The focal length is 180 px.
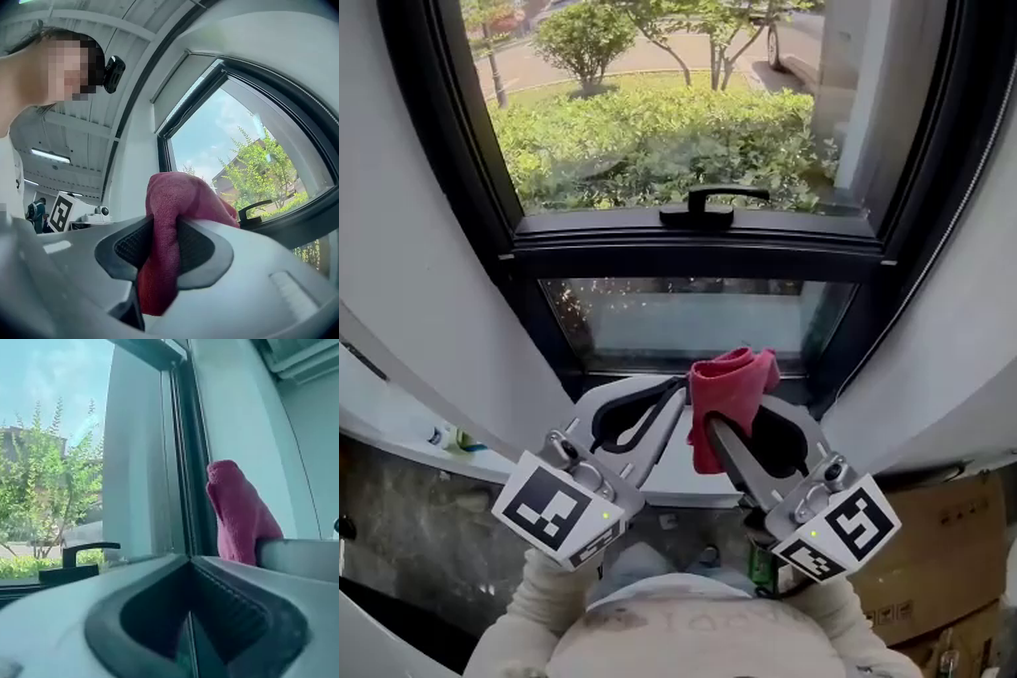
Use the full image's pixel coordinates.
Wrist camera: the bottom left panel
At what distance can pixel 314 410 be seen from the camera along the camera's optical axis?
1301mm

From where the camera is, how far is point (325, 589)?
60mm

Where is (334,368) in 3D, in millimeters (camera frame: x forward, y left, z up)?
(997, -1603, 1258)

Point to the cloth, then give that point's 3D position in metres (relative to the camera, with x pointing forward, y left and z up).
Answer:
(239, 512), at (0.110, -0.043, -0.003)

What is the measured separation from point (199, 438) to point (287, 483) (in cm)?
31.6

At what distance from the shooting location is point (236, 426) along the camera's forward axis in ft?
1.662

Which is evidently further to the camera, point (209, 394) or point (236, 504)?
point (209, 394)

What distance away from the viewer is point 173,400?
1.970 feet

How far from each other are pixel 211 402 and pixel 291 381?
1.685 metres

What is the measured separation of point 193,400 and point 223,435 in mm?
193

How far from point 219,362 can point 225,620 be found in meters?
0.763

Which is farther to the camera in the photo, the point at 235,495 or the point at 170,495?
the point at 170,495

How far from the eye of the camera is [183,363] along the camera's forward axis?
605 millimetres

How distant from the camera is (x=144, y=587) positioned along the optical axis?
3.13 inches

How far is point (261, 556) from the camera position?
107 millimetres

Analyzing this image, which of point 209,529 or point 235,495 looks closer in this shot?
point 235,495

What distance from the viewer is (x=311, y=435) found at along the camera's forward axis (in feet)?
4.457

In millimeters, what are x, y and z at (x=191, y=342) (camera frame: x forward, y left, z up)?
(614, -89, 762)
